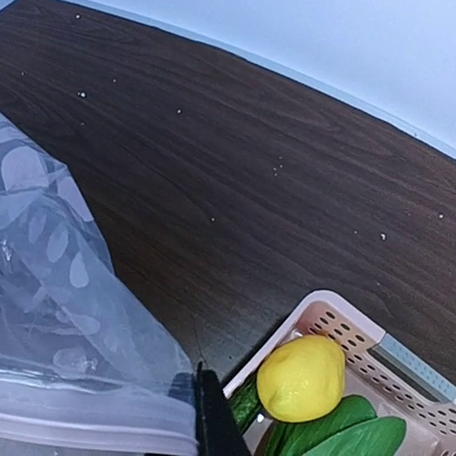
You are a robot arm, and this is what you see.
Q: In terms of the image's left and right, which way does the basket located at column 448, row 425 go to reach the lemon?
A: left
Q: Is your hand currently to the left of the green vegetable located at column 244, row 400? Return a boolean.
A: true
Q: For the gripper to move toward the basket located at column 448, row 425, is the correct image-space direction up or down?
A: down
